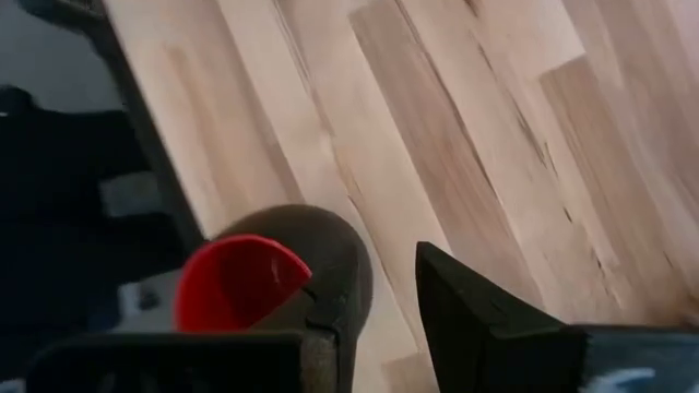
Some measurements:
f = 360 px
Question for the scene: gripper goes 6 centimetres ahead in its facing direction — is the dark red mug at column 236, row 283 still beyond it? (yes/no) yes
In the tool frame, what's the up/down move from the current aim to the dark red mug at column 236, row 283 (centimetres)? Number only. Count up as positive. -8.2
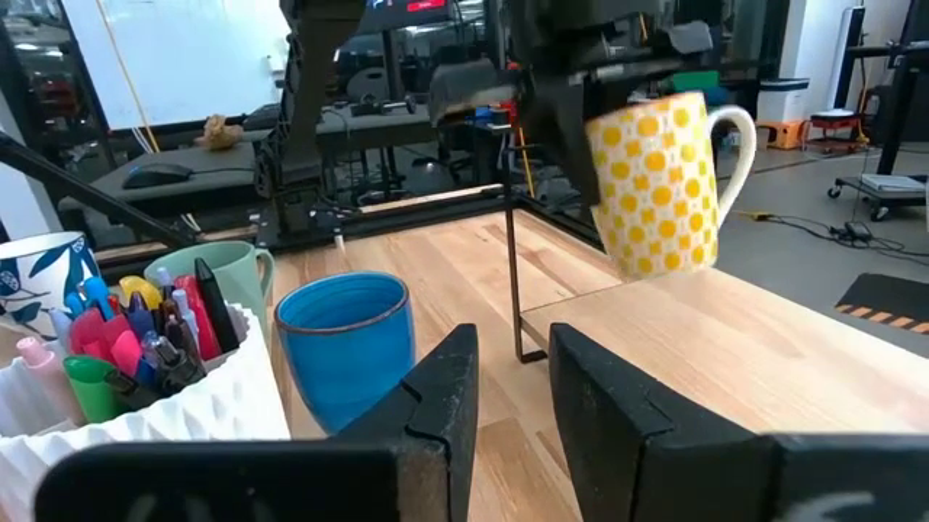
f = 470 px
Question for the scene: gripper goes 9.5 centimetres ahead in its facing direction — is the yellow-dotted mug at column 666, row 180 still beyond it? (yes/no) yes
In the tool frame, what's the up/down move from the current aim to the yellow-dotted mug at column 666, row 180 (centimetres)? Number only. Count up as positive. +0.3
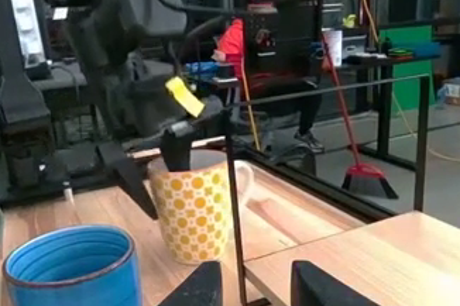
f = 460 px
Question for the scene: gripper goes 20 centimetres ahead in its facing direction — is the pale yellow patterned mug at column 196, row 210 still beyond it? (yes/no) yes
